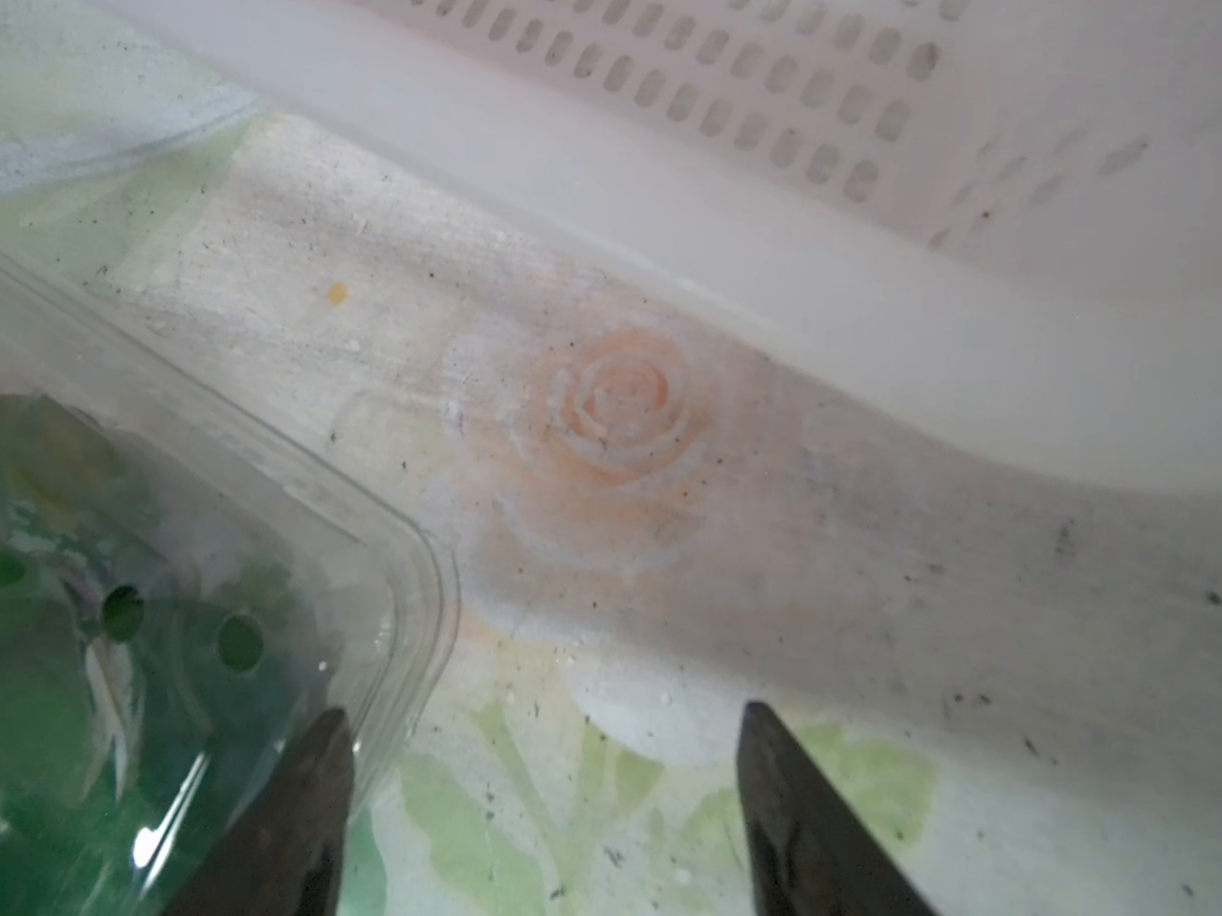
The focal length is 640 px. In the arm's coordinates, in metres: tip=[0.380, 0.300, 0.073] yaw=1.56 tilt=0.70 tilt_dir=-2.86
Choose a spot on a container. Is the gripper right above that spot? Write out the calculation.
Container: pixel (11, 594)
Spot straight below the gripper: (605, 644)
Gap right in the image ~ -0.116 m
Gap up in the image ~ 0.012 m
Image right, in the arm's axes = (cos(yaw), sin(yaw)) = (cos(1.56), sin(1.56)) = (0.011, 1.000)
Image up, in the arm's axes = (-sin(yaw), cos(yaw)) = (-1.000, 0.011)
Move = gap right * image right + gap up * image up = -0.116 * (0.011, 1.000) + 0.012 * (-1.000, 0.011) = (-0.013, -0.116) m
Target = tip + move = (0.380, 0.300) + (-0.013, -0.116) = (0.367, 0.184) m
Length of the move = sqrt((-0.013)**2 + (-0.116)**2) = 0.117 m
Lined up (within 0.02 m)? 0.117 >= 0.02, so no
